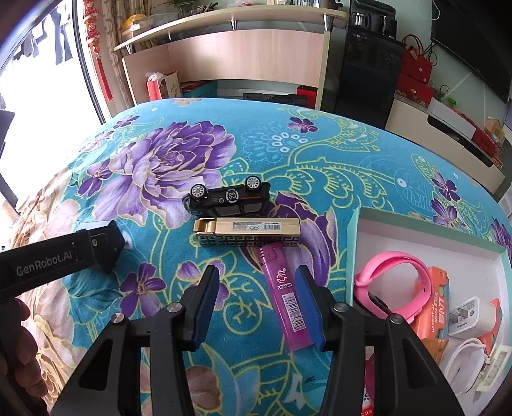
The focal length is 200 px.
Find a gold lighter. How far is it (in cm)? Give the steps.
Location: (212, 231)
Edges: (194, 231), (300, 232)
Size in the image = sqrt((300 - 194)^2 + (232 - 231)^2) = 106 px
True size ≈ 8.0 cm
Depth = focal length * true size / size in the image = 200 * 8.0 / 106 = 15.1 cm
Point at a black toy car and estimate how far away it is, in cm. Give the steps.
Location: (248, 198)
Edges: (183, 197), (269, 195)
Size in the image = sqrt((269 - 183)^2 + (197 - 195)^2) = 86 px
True size ≈ 6.9 cm
Depth = focal length * true size / size in the image = 200 * 6.9 / 86 = 16.0 cm
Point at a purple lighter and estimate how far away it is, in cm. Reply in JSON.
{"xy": [272, 262], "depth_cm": 13.8}
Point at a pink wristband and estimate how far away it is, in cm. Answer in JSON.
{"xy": [383, 262], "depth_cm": 10.1}
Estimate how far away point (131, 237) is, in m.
0.16
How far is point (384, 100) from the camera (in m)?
0.78
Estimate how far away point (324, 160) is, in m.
0.21
